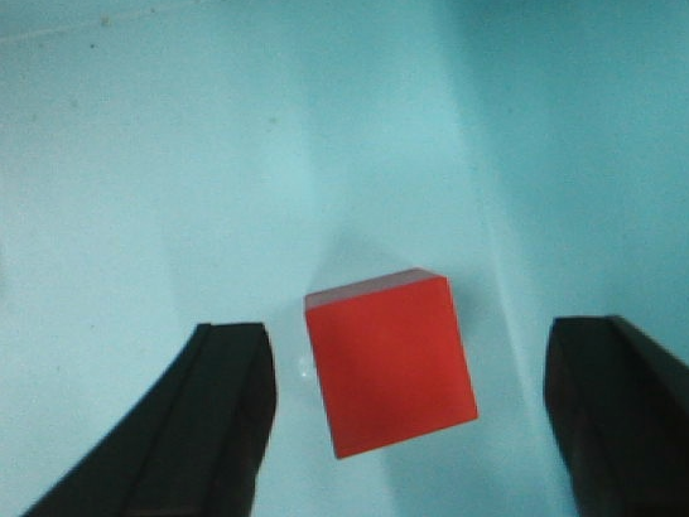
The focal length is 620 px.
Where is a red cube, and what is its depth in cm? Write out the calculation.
Position in the image: (391, 363)
Endpoints: (319, 377), (463, 344)
Apparent size = sqrt((463 - 319)^2 + (377 - 344)^2) = 148 px
Actual size ≈ 3.6 cm
Distance from the camera = focal length * actual size / apparent size = 620 * 3.6 / 148 = 15.1 cm
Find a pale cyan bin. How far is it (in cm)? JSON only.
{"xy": [253, 139], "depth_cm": 18.4}
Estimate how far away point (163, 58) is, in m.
0.181
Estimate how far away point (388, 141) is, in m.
0.190
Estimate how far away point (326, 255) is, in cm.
18.5
